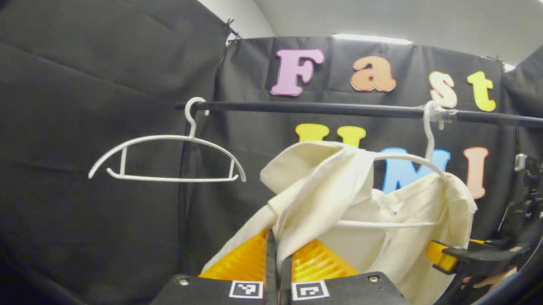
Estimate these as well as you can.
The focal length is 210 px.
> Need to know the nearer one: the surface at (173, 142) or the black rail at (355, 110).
The black rail at (355, 110).
